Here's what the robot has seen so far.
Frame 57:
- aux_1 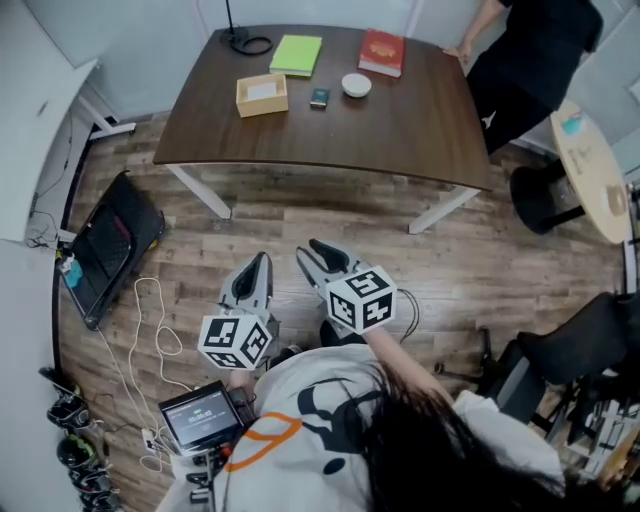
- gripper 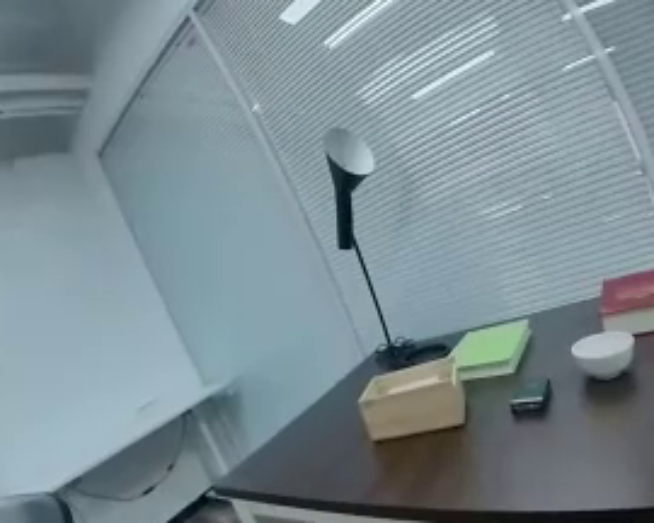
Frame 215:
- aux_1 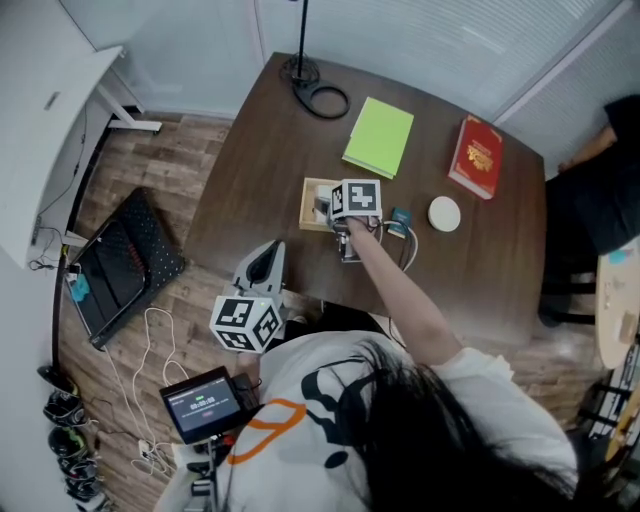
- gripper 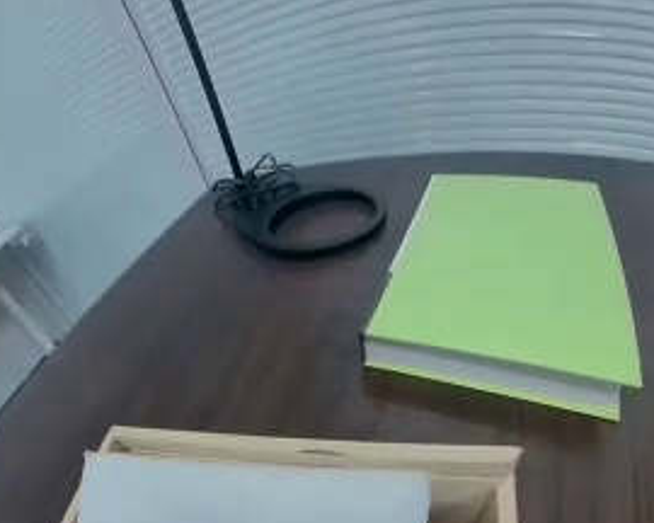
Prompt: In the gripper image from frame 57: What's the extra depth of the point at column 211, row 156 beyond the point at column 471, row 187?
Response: 0.48 m

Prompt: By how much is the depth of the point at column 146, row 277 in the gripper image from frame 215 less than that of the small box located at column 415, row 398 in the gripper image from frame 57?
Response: 0.14 m

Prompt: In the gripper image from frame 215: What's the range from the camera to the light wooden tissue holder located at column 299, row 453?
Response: 0.11 m

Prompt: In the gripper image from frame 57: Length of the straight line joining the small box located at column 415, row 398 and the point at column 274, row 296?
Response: 1.11 m

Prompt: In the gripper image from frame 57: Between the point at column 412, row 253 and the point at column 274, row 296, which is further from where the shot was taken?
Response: The point at column 274, row 296

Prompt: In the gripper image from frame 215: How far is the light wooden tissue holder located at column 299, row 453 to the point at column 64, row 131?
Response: 1.04 m

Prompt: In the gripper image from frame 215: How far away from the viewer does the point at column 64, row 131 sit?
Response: 0.80 m

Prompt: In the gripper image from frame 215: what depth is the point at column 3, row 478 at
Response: 0.19 m

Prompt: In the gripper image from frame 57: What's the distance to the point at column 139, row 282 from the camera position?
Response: 1.98 m

